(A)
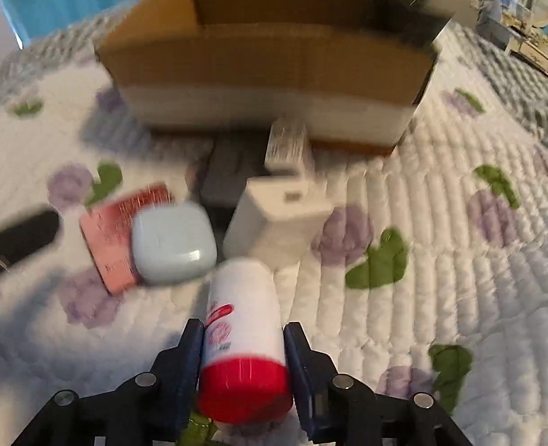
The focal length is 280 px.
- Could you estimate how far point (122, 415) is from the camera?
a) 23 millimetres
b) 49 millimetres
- b
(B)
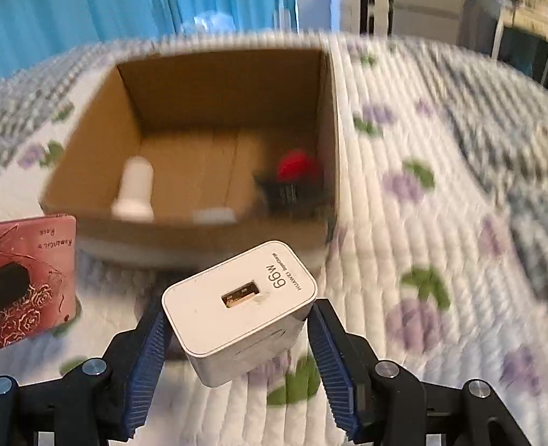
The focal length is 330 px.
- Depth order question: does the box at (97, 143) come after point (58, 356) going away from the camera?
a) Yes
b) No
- a
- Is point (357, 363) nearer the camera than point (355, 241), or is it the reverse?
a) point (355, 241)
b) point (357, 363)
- b
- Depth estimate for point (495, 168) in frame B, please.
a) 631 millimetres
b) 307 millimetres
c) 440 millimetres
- b
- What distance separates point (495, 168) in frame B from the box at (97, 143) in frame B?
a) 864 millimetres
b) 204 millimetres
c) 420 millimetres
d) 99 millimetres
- c
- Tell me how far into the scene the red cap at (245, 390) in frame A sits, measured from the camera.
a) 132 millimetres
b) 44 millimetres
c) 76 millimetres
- c
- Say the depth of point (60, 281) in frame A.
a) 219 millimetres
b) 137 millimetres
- b
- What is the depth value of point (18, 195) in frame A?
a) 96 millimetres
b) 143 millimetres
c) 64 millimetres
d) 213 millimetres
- b
